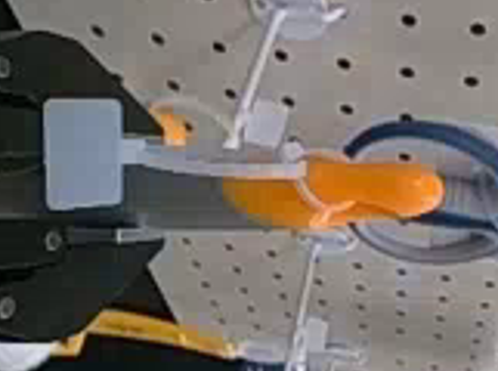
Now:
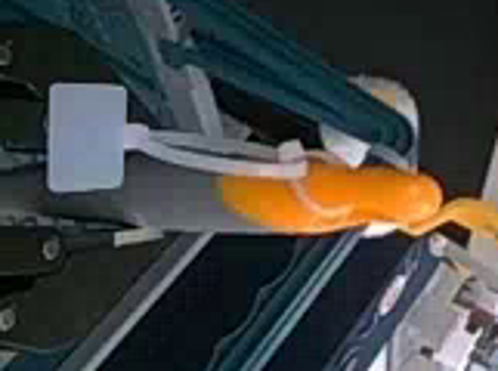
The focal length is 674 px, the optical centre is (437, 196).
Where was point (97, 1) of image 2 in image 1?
out of view
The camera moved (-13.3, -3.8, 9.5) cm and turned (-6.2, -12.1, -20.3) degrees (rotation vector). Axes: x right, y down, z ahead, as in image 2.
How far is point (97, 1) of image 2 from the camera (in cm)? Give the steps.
Match in image 1: out of view, so can't triangulate
Estimated depth ≈ 27.7 cm
